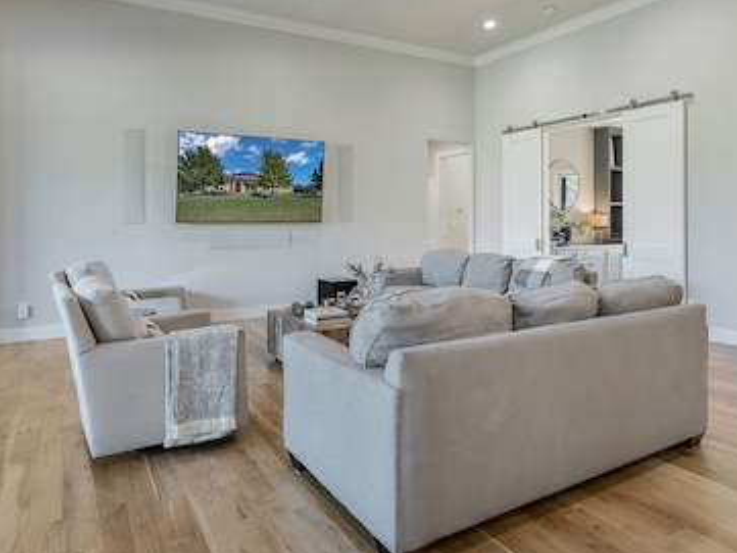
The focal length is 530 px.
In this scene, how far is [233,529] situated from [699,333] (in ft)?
7.84

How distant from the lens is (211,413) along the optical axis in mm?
2819

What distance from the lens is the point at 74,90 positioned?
4808 millimetres

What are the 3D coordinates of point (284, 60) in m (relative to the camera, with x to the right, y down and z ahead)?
(-1.01, -2.59, 5.95)

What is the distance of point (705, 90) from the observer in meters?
5.05

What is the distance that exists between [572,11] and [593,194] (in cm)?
256

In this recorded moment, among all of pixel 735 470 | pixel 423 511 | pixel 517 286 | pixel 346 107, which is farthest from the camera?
pixel 346 107

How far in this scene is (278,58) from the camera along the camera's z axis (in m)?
5.91

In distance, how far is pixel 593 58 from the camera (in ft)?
19.5

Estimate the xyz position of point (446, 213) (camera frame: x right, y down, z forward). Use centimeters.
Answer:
(134, -116, 932)

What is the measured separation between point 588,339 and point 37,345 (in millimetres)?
4634

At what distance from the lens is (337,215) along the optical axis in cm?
656

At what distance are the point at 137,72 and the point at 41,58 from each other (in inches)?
33.9

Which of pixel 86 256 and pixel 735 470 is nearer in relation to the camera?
pixel 735 470

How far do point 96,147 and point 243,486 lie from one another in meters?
4.01

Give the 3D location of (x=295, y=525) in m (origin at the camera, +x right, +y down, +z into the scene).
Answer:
(-0.29, 0.94, 2.13)

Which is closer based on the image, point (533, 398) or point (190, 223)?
point (533, 398)

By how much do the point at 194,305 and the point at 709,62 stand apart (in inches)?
224

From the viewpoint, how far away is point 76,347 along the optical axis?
252 cm

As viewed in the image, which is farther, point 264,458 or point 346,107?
point 346,107

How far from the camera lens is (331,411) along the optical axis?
2.14m

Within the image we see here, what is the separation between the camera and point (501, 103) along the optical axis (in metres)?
7.18

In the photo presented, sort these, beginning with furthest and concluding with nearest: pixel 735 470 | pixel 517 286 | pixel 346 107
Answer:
pixel 346 107, pixel 517 286, pixel 735 470
